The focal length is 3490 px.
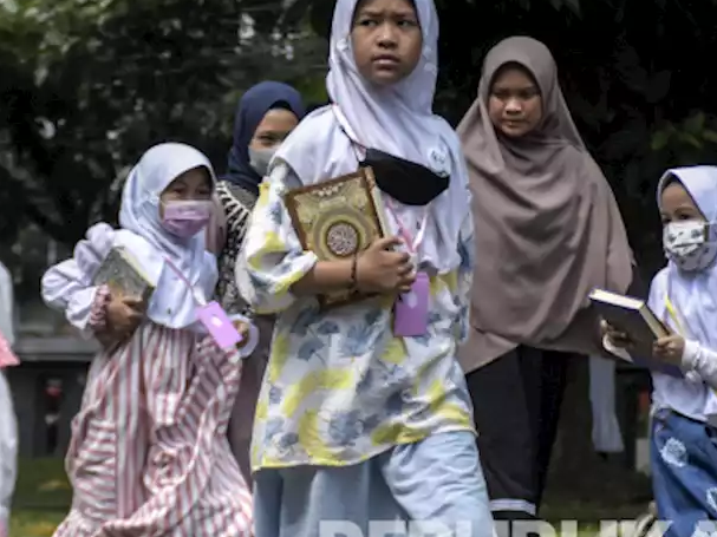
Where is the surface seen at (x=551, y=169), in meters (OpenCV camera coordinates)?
(0.59, -0.31, 10.79)

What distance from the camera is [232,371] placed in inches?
434

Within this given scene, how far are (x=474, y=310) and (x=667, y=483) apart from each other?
156 cm

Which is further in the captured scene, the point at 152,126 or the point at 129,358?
the point at 152,126

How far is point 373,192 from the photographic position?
24.4 feet

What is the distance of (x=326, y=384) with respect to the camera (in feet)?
24.9

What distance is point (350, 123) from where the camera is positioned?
25.3 ft

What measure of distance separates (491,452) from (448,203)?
282cm

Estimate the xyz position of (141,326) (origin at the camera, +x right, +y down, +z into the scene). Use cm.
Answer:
(-69, 18, 1101)

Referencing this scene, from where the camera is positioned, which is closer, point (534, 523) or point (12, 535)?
point (534, 523)

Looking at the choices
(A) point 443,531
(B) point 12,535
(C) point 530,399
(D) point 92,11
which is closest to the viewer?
(A) point 443,531

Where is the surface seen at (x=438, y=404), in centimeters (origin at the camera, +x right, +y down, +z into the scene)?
(17, 29, 755)

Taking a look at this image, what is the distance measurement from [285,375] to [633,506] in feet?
43.1

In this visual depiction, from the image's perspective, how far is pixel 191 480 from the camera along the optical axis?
35.4ft

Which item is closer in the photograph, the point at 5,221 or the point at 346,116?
the point at 346,116

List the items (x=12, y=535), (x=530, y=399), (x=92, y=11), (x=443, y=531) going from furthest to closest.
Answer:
(x=92, y=11), (x=12, y=535), (x=530, y=399), (x=443, y=531)

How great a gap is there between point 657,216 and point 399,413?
11707mm

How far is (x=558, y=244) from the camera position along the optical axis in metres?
10.7

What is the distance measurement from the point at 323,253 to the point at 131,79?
2231 centimetres

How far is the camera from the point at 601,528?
15.6 metres

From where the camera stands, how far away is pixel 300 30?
67.9 feet

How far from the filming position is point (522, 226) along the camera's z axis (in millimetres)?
10742

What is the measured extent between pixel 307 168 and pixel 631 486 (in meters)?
14.6
